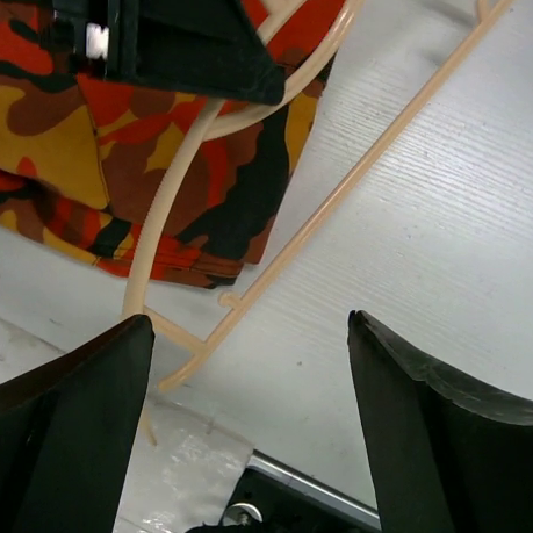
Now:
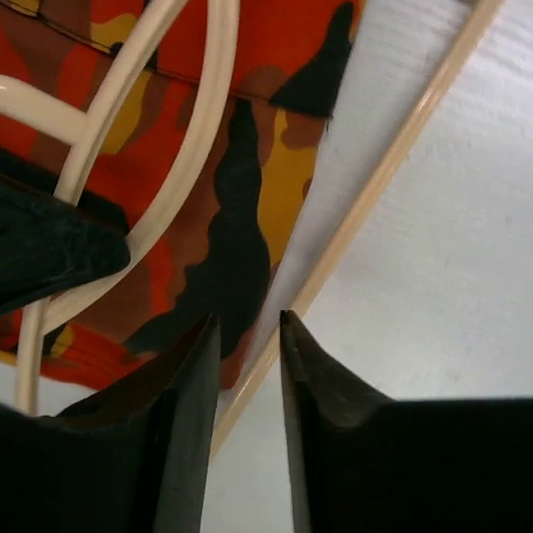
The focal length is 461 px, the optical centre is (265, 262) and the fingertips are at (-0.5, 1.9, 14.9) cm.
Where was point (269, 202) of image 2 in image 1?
[292, 128]
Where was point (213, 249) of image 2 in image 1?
[257, 153]
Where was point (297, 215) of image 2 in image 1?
[304, 144]
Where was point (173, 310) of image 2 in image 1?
[224, 202]
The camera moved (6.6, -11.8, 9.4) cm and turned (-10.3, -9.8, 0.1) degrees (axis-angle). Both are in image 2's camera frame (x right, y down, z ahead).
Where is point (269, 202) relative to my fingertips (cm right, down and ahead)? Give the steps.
Same point in image 1: (292, 128)
Lens distortion: small
Corrected for the turn = (292, 128) rotated by (10.3, 9.8, -0.1) degrees = (378, 27)
Parallax in y = 27 − 202 = -175 px
Pixels from centre = 27 − 262 = -235 px
Depth = (focal length × move down − pixels from centre × move ahead) ÷ parallax = (461 × (-11.8) − (-235) × 9.4) ÷ (-175) = (-5439.8 − (-2209)) ÷ (-175) = -3230.8 ÷ (-175) = 18.5 cm
Right of the camera = (x − centre x) × depth ÷ focal length = (269 − 265) × 18.5 ÷ 461 = 0.2 cm
Down from the camera = (y − centre y) × depth ÷ focal length = (202 − 262) × 18.5 ÷ 461 = -2.4 cm
Offset = (right, down, depth) − fingertips = (0.2, -2.4, 18.5) − (-0.5, 1.9, 14.9) = (0.7, -4.3, 3.6) cm
Would closing now pinch that exact spot? no
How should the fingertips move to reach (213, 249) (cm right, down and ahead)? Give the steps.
Same point in image 1: (257, 153)
Lens distortion: small
Corrected for the turn = (257, 153) rotated by (10.3, 9.8, -0.1) degrees = (338, 58)
Parallax in y = 58 − 249 = -191 px
Pixels from centre = 58 − 262 = -204 px
Depth = (focal length × move down − pixels from centre × move ahead) ÷ parallax = (461 × (-11.8) − (-204) × 9.4) ÷ (-191) = (-5439.8 − (-1917.6)) ÷ (-191) = -3522.2 ÷ (-191) = 18.4 cm
Right of the camera = (x − centre x) × depth ÷ focal length = (213 − 265) × 18.4 ÷ 461 = -2.1 cm
Down from the camera = (y − centre y) × depth ÷ focal length = (249 − 262) × 18.4 ÷ 461 = -0.5 cm
Offset = (right, down, depth) − fingertips = (-2.1, -0.5, 18.4) − (-0.5, 1.9, 14.9) = (-1.6, -2.4, 3.5) cm
Would closing now pinch that exact spot? no
